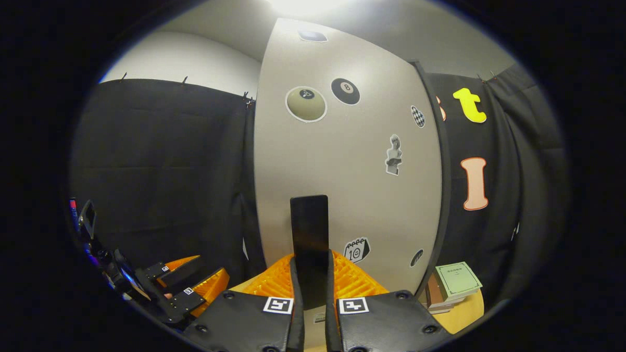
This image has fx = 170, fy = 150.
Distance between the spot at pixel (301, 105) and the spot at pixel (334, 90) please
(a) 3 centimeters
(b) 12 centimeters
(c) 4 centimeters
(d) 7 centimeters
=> (c) 4 centimeters
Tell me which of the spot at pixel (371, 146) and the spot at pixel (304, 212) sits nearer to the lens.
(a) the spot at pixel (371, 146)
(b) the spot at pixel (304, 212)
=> (b) the spot at pixel (304, 212)
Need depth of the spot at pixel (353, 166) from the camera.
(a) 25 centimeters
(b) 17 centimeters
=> (b) 17 centimeters
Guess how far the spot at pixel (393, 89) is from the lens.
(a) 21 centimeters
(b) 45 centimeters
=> (a) 21 centimeters
